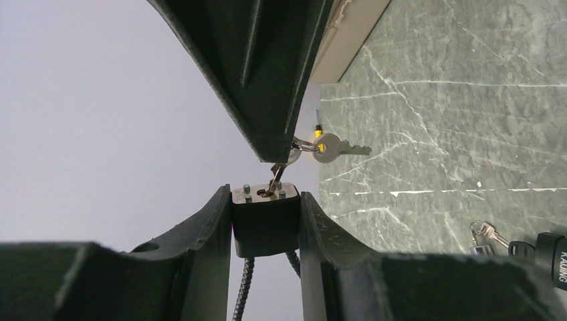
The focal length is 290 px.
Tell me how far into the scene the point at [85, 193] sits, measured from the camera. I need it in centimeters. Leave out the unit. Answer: 60.5
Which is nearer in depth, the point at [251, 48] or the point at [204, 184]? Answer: point at [251, 48]
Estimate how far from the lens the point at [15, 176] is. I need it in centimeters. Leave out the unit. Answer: 55.8
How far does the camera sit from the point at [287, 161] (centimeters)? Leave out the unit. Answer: 12.5
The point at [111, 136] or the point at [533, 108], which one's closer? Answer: point at [533, 108]
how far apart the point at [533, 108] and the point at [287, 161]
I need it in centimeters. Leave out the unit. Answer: 39.4
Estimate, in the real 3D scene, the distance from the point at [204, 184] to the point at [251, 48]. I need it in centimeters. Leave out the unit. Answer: 63.3
